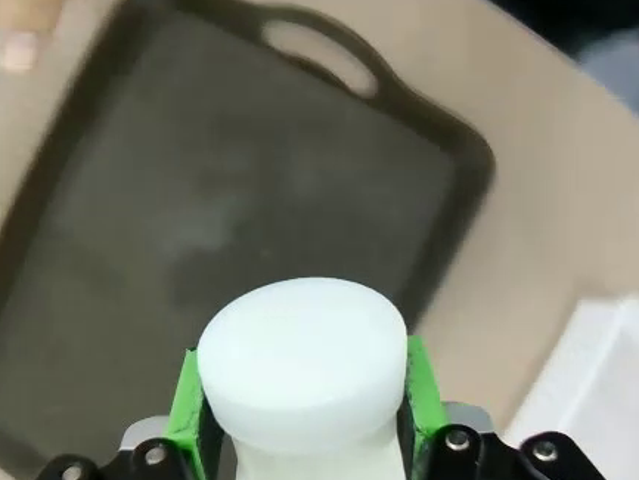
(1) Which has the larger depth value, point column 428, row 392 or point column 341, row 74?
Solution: Point column 341, row 74 is the more distant one.
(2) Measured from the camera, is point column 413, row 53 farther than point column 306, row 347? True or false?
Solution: true
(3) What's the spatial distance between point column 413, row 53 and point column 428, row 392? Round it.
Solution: Close to 30 cm.
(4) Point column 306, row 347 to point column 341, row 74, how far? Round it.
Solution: Best guess: 27 cm.
